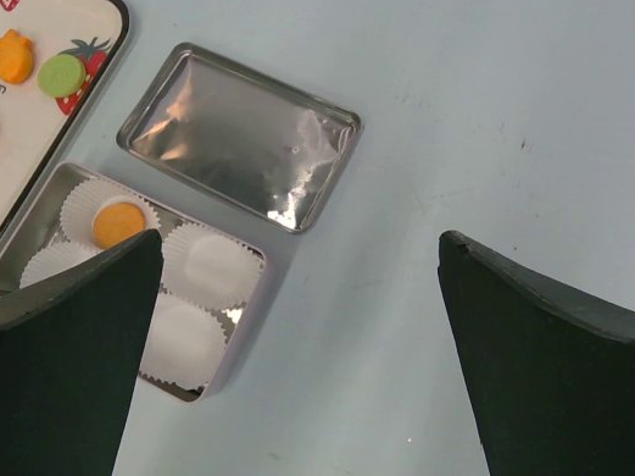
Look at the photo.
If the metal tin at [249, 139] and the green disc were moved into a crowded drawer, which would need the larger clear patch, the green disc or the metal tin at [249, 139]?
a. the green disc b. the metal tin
b
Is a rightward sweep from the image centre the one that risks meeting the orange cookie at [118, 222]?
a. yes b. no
b
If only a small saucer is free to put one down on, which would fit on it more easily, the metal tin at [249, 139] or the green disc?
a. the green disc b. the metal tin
a
